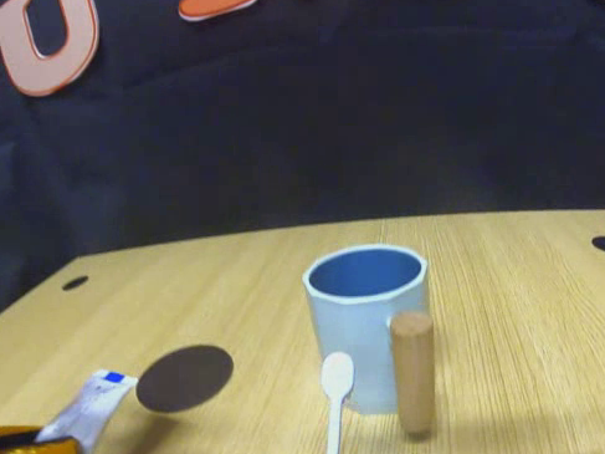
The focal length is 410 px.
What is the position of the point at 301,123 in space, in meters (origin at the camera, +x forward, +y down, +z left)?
(0.580, -0.172, 0.002)

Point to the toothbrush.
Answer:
[334,433]

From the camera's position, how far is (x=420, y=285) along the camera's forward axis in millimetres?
221

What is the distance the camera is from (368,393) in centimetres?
23.5

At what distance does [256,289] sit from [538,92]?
18.93 inches

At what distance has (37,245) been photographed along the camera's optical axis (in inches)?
26.33

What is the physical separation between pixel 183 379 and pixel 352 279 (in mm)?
175

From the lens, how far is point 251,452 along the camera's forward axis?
0.224 meters

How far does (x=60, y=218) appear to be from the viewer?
68.0 centimetres

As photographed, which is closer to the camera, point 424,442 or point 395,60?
point 424,442

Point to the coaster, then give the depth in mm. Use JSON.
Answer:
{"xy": [184, 377], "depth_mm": 317}

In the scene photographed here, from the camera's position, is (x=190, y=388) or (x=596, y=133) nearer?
(x=190, y=388)

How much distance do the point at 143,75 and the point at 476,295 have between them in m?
0.587

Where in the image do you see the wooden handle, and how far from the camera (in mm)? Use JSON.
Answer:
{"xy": [413, 372], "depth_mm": 193}

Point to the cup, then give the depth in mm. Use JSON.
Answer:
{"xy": [365, 320], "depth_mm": 217}

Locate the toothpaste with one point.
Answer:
(90, 408)

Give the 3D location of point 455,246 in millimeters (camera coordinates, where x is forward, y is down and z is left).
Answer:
(479, 20, -186)

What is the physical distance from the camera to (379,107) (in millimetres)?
546

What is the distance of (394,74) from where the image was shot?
51.7 centimetres

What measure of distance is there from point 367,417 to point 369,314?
9.0 cm

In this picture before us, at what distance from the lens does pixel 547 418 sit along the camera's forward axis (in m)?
0.202

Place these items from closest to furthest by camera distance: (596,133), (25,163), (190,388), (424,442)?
(424,442)
(190,388)
(596,133)
(25,163)
